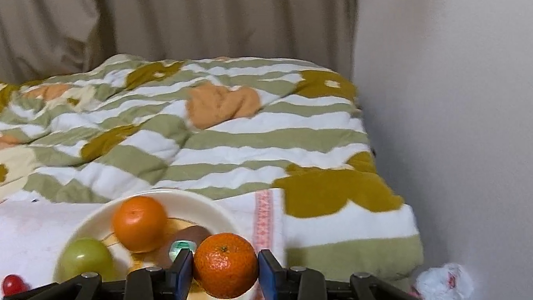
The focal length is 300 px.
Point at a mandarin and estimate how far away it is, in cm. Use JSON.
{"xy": [226, 265], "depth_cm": 12.3}
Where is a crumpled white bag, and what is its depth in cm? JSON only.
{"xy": [446, 289], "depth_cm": 45.6}
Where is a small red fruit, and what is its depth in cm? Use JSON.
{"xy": [13, 285], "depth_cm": 25.1}
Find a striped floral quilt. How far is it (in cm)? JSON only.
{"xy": [180, 141], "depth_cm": 76.0}
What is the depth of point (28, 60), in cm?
116.9
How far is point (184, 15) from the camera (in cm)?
116.8
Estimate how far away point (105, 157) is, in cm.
65.7
